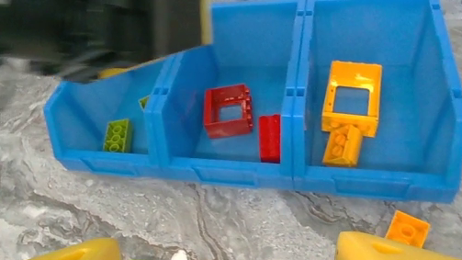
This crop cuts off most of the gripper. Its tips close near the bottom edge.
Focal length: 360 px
**teleop check: sideways distance from claw to the orange lego at (407, 230), in centimetres? Roughly is fine.**
Right 18 centimeters

**Along the approach direction, how far must the gripper still advance to reach the orange lego at (407, 230), in centimetres? Roughly is fine.**
Approximately 19 centimeters

**Distance, please: fingertips to the small red lego at (235, 95). [centimetres] Roughly is fine.**
Approximately 42 centimeters

